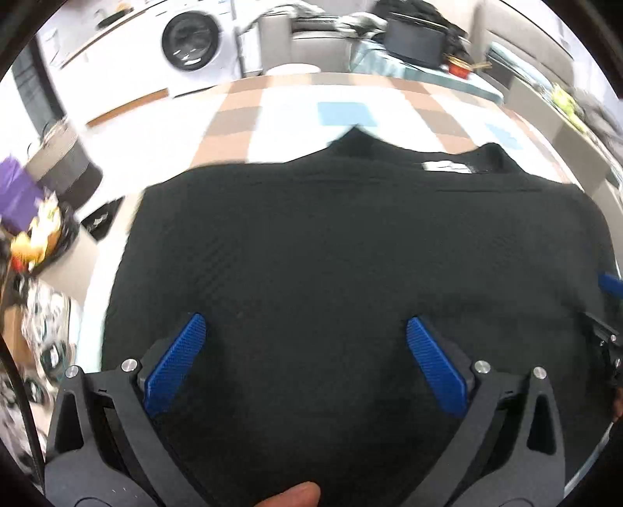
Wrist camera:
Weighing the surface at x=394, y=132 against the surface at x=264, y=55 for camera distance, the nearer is the surface at x=394, y=132.
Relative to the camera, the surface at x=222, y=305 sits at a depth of 126 millimeters.
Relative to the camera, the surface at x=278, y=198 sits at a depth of 166 millimeters.
